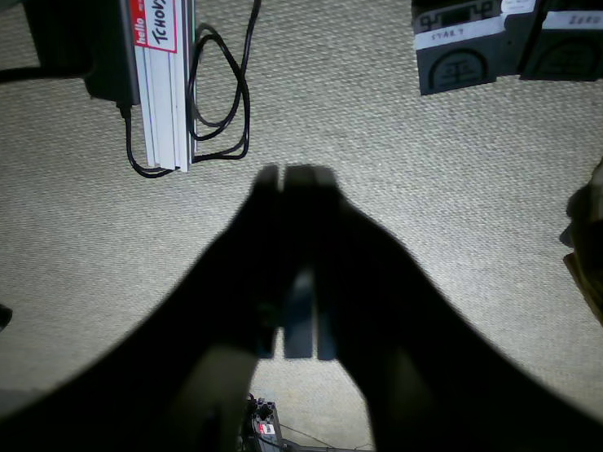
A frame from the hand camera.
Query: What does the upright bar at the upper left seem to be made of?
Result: Silvery metal, likely aluminium
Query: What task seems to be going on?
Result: It isn't clear; the gripper is just held over a grey floor with equipment around it.
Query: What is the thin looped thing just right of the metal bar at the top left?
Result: A black cable
Query: How far is the aluminium leg located at (164,51) from where the picture was taken? No need to be exact.
Result: 52cm.
